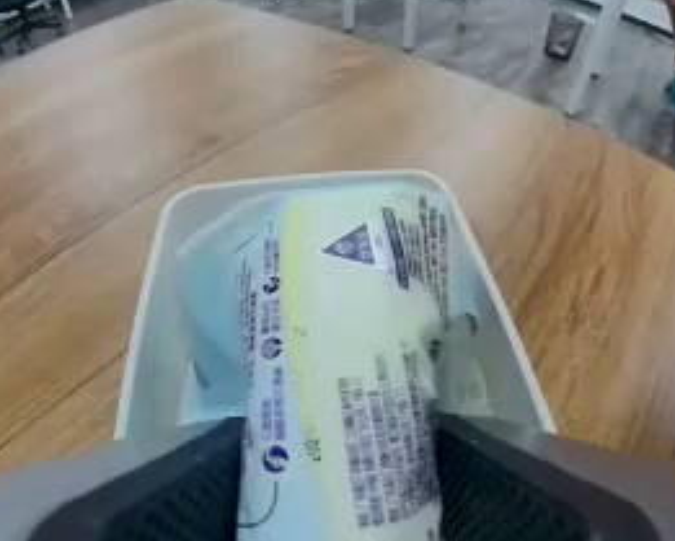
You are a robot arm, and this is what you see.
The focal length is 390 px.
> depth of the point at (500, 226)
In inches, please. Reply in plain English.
Looking through the camera, the point at (500, 226) is about 9.6 in away.
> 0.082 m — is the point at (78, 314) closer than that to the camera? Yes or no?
no
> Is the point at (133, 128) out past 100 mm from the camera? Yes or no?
yes
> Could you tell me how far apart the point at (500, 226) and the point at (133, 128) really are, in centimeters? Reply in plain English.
The point at (500, 226) and the point at (133, 128) sit about 31.7 cm from each other.
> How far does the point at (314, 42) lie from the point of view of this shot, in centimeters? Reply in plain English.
Seen from the camera, the point at (314, 42) lies at a depth of 41.9 cm.
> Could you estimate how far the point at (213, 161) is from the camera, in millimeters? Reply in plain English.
Measured from the camera, the point at (213, 161) is 284 mm away.
